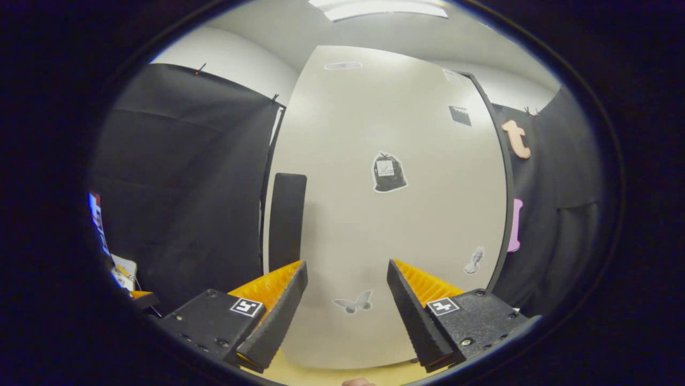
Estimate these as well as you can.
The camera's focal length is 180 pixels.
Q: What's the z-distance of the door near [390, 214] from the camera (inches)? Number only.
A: 8.4
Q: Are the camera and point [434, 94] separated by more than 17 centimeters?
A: yes
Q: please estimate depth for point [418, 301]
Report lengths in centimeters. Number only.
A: 7.8
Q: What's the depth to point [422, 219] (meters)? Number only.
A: 0.207
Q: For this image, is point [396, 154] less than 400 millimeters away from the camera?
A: yes
